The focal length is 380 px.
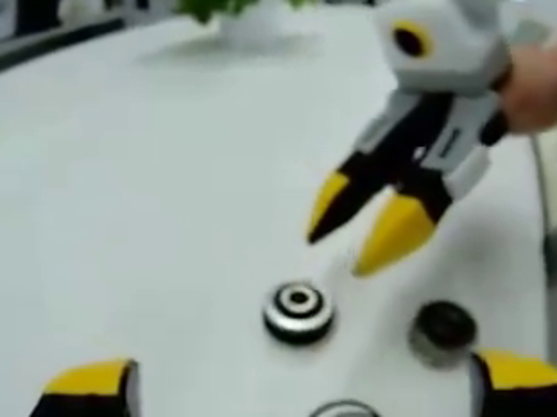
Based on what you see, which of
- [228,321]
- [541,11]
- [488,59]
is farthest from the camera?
[541,11]

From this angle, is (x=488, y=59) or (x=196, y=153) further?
(x=196, y=153)

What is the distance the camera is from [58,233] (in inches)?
11.62

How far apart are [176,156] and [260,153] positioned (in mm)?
92

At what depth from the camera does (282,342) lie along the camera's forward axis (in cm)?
21.9

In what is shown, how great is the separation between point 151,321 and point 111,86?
0.534 meters

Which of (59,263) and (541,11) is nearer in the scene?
(59,263)

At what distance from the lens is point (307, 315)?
21.4 cm

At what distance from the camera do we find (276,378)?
0.200 m

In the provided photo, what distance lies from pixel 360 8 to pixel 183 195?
1.606 m

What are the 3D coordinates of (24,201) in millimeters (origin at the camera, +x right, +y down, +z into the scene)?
(-263, -3, 331)

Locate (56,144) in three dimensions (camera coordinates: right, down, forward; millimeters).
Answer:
(-292, -80, 434)

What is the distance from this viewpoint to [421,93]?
9.35 inches

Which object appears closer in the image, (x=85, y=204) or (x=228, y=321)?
(x=228, y=321)

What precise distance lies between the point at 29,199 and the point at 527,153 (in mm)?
596

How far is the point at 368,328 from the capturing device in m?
0.226

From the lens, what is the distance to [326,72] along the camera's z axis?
2.152 feet

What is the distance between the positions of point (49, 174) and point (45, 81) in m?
0.467

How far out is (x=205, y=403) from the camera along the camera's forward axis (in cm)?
18.6

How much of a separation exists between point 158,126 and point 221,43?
48.8 centimetres

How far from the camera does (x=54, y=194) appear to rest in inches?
13.48

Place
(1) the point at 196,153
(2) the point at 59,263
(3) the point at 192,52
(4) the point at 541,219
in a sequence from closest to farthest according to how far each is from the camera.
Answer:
(2) the point at 59,263, (4) the point at 541,219, (1) the point at 196,153, (3) the point at 192,52

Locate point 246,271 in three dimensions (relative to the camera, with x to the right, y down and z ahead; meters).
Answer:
(-0.023, 0.044, 0.267)
